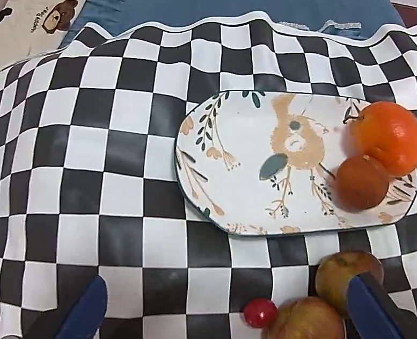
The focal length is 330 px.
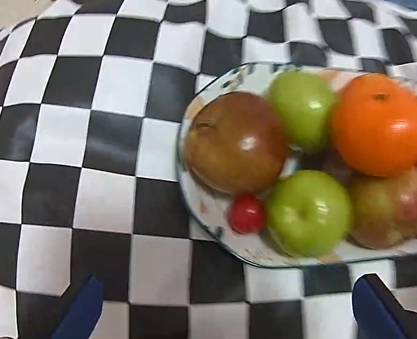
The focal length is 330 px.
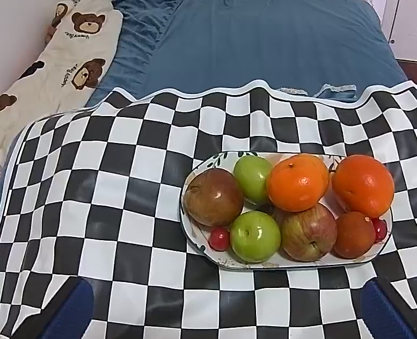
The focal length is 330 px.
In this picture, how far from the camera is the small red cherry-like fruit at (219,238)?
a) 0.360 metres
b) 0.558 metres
a
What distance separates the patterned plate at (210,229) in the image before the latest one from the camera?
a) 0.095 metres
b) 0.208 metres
b
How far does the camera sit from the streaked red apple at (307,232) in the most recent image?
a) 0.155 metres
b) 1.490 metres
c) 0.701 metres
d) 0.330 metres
d
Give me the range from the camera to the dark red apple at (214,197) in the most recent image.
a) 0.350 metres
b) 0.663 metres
a
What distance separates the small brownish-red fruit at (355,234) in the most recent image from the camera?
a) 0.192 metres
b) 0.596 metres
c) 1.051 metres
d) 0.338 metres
d
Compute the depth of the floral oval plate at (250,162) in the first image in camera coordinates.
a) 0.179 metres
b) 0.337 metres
b
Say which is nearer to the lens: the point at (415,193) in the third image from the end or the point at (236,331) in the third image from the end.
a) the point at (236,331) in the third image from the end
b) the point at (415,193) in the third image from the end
a
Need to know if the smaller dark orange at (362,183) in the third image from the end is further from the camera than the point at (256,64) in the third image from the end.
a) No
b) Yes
a
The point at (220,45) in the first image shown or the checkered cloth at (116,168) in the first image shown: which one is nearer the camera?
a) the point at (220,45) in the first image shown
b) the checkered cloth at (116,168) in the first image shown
b
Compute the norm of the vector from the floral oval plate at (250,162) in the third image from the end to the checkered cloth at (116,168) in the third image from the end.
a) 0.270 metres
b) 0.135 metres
b
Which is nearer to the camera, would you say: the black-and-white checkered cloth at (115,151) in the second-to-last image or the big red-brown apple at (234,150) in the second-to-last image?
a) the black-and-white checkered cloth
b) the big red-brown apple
b
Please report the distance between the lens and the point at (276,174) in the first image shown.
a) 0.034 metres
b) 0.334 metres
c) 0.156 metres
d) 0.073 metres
b
